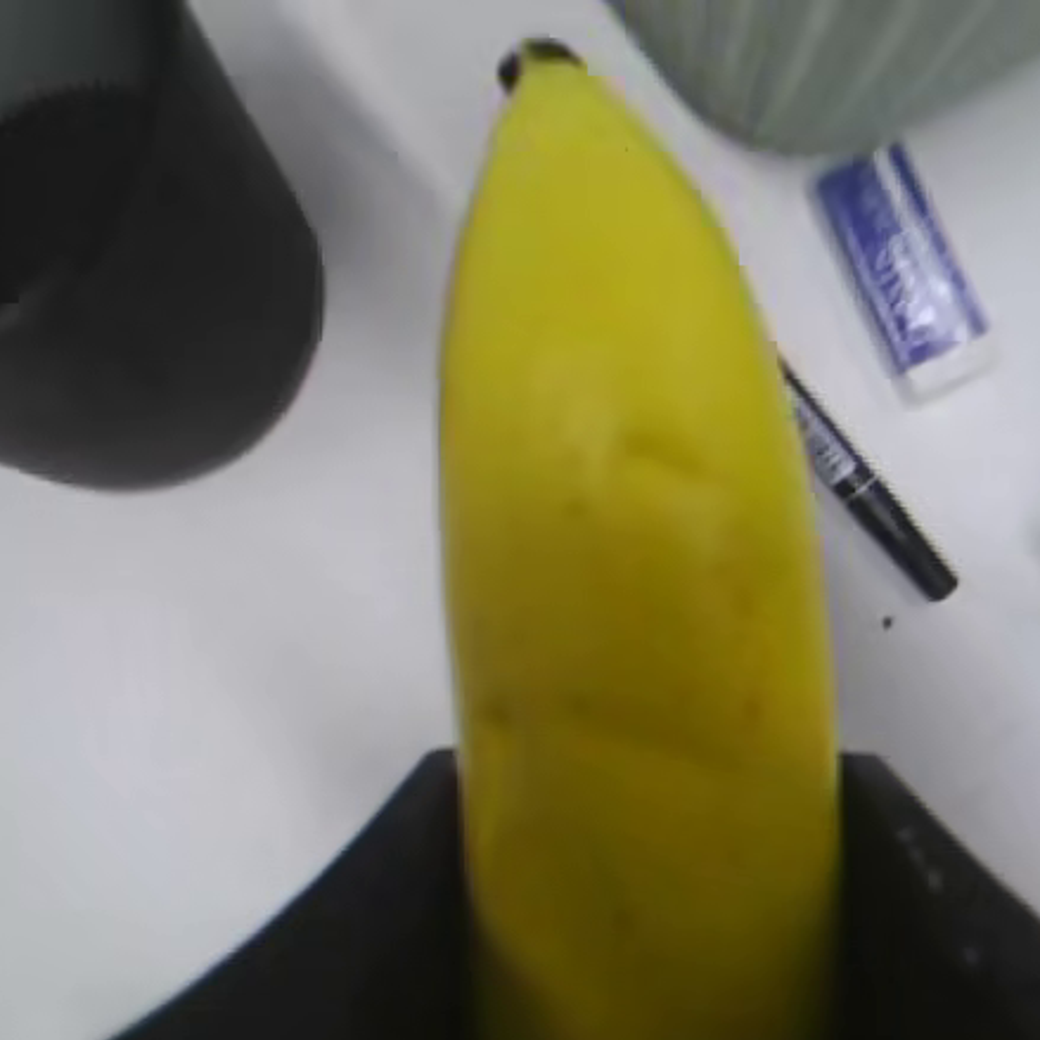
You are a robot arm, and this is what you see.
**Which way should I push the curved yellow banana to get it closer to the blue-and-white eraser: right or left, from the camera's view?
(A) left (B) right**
B

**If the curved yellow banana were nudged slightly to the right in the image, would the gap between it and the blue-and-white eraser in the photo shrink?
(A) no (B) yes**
B

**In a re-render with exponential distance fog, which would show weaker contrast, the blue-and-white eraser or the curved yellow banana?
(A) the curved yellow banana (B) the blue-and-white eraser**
B

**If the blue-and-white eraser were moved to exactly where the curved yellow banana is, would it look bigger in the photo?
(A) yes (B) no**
A

